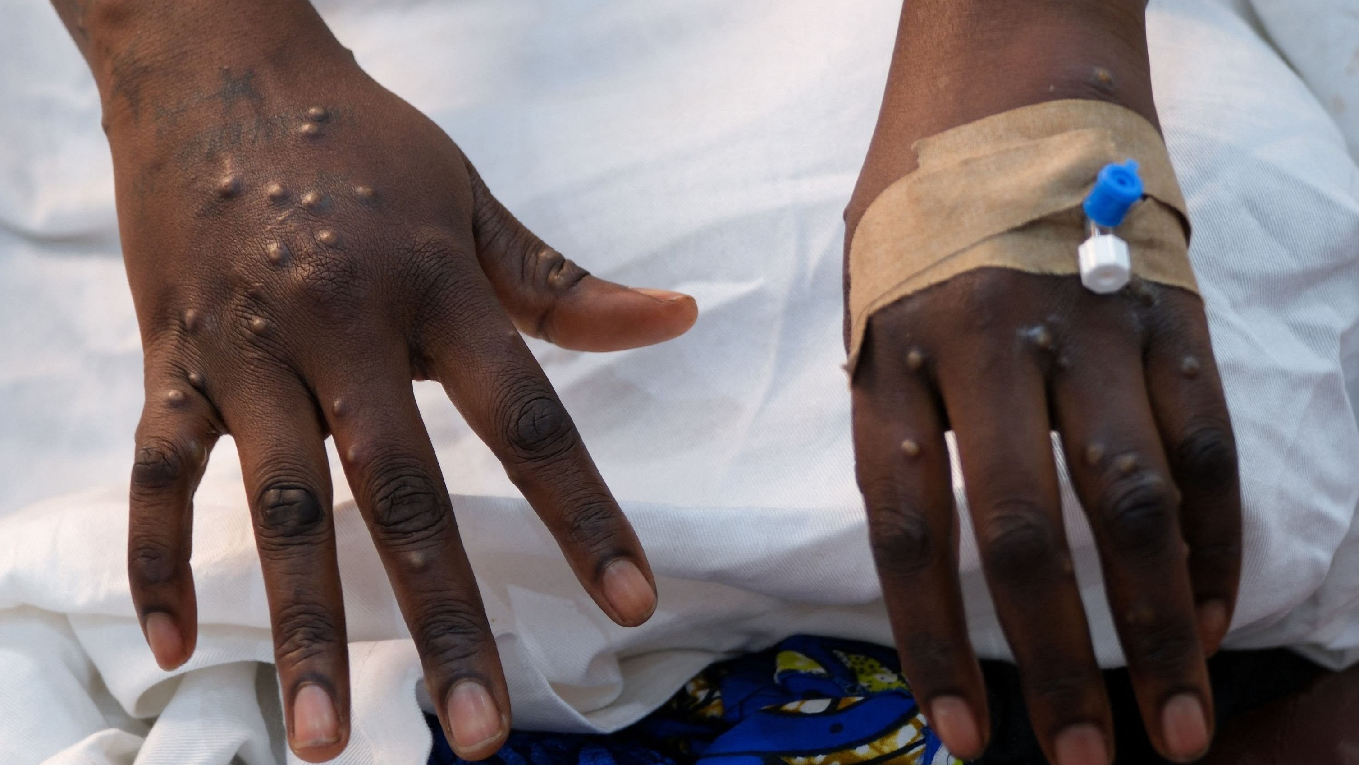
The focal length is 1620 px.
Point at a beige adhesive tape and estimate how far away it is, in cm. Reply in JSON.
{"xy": [1014, 204], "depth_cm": 38.9}
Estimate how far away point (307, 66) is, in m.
0.48
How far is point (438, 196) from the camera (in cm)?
45.4
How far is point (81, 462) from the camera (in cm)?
53.6
